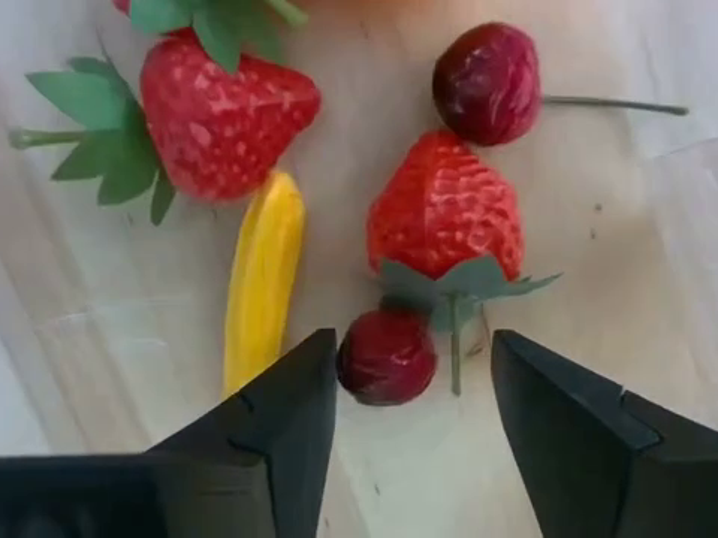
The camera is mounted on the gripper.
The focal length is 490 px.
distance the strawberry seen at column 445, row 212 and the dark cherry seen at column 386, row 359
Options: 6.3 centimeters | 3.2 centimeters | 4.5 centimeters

3.2 centimeters

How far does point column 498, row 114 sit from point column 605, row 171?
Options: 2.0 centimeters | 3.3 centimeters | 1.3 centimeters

3.3 centimeters

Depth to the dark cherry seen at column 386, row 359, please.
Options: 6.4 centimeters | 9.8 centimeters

9.8 centimeters

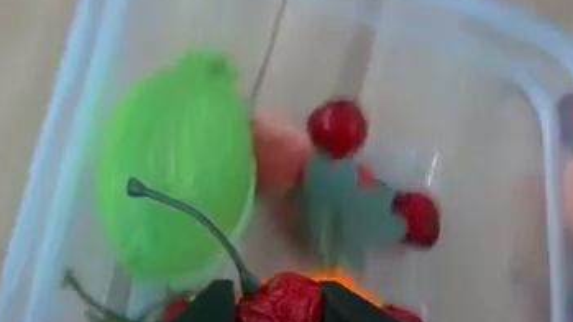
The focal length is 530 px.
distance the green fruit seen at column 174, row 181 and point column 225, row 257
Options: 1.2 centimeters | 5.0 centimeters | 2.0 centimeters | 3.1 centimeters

3.1 centimeters

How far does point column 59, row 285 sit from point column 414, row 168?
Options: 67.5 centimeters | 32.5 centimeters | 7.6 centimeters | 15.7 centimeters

15.7 centimeters

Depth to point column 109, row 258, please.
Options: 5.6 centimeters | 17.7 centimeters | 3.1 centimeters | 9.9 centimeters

17.7 centimeters

